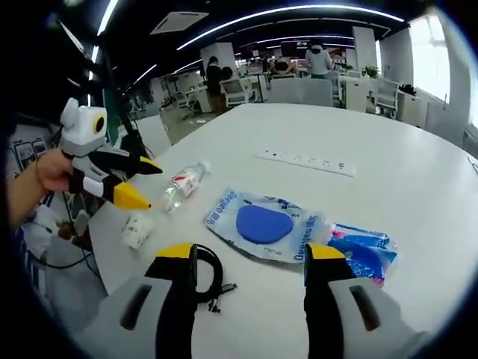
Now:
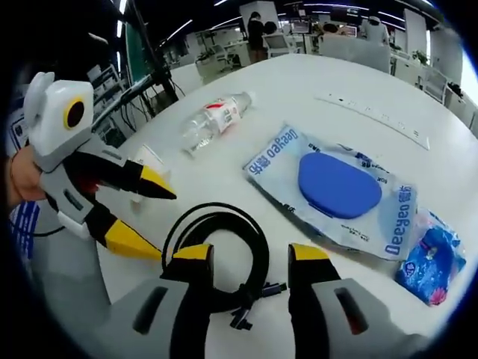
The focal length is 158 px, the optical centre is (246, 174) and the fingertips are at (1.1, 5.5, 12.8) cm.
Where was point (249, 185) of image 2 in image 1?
[207, 232]
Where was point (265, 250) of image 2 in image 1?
[220, 267]
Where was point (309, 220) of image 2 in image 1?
[243, 247]
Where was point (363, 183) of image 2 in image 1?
[279, 220]
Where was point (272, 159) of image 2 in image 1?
[221, 214]
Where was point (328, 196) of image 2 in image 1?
[256, 232]
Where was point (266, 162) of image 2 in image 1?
[217, 216]
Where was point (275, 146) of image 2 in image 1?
[221, 205]
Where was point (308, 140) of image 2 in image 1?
[243, 197]
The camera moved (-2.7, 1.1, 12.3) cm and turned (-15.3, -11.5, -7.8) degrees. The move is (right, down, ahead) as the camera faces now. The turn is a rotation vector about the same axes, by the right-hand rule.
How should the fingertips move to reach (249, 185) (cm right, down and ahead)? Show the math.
Same point in image 1: (207, 232)
Lens distortion: too large to triangulate
Depth by eye ~ 19.6 cm
Right of the camera = (x - centre x) * depth / focal length = (249 - 246) * 19.6 / 158 = 0.4 cm
Down from the camera = (y - centre y) * depth / focal length = (185 - 174) * 19.6 / 158 = 1.4 cm
From the fingertips = (right, down, depth) - fingertips = (0.4, 1.4, 19.6) - (1.1, 5.5, 12.8) = (-0.7, -4.1, 6.8) cm
Between the fingers? no
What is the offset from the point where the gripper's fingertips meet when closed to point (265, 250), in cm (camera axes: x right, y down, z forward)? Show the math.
Same point in image 1: (220, 267)
Lens distortion: too large to triangulate
Depth by eye ~ 12.9 cm
Right of the camera ~ 1.7 cm
Down from the camera ~ 6.7 cm
From the fingertips = (right, down, depth) - fingertips = (1.7, 6.7, 12.9) - (1.1, 5.5, 12.8) = (0.6, 1.2, 0.1) cm
Between the fingers? maybe
